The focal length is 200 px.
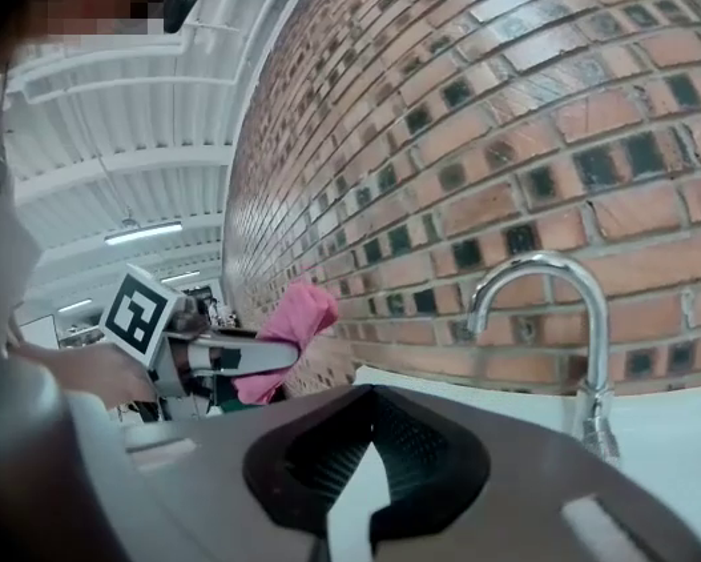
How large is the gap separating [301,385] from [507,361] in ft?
3.960

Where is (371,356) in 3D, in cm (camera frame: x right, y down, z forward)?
(5.4, 20.0, 51.0)

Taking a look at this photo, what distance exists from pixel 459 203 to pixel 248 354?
32.7 centimetres

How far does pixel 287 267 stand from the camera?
2.802 feet

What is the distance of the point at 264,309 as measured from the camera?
1465 millimetres

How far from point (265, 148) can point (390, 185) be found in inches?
33.37

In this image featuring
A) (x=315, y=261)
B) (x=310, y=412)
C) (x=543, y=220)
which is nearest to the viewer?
(x=310, y=412)

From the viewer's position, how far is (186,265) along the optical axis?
451.9 cm

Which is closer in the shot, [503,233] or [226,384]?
[226,384]

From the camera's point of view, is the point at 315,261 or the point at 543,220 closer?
the point at 543,220

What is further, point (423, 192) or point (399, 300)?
point (399, 300)

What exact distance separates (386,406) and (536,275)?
0.830ft

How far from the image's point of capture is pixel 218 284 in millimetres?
5120

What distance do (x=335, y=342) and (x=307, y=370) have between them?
45.2 cm

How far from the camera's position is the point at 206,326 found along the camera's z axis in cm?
19.8

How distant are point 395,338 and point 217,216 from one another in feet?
13.248

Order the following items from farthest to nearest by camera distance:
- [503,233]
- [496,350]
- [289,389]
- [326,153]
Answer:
[289,389]
[326,153]
[496,350]
[503,233]

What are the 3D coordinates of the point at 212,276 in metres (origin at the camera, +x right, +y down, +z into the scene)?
(-3.716, -0.146, 4.928)

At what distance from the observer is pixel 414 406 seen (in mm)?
74

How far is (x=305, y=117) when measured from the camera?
0.542 metres

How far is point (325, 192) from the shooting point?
525 millimetres

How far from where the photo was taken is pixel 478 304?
7.27 inches

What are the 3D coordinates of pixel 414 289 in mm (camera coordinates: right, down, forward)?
(118, 16, 360)
